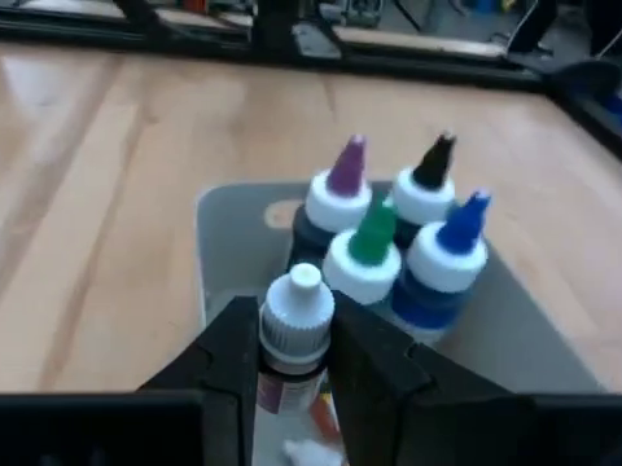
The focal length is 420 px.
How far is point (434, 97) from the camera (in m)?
0.504
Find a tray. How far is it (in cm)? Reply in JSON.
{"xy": [504, 342], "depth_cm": 18.4}
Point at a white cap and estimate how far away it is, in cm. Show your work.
Location: (297, 308)
Endpoints: (262, 314), (329, 323)
Size in pixels = sqrt((329 - 262)^2 + (323 - 314)^2) = 68 px
Actual size ≈ 1.4 cm
Distance from the camera = focal length * actual size / size in pixels = 420 * 1.4 / 68 = 8.6 cm
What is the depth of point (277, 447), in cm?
19.5
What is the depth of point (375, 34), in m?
0.621
